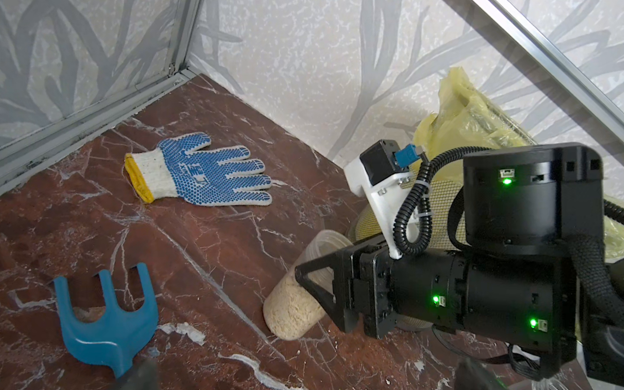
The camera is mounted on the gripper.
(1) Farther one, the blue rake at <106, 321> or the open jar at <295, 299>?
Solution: the open jar
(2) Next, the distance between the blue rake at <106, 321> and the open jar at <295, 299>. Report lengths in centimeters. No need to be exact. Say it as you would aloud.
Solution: seventeen centimetres
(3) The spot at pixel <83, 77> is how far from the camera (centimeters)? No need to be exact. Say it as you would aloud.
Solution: forty-four centimetres
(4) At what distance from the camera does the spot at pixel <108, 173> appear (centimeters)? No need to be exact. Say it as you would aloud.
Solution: thirty-six centimetres
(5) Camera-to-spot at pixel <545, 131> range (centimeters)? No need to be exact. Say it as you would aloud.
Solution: sixty-two centimetres
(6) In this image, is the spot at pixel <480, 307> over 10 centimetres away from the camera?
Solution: yes
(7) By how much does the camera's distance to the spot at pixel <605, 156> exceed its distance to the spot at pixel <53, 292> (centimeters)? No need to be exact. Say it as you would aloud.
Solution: thirty-seven centimetres
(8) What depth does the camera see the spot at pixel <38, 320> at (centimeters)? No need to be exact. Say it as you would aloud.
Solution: twenty-four centimetres
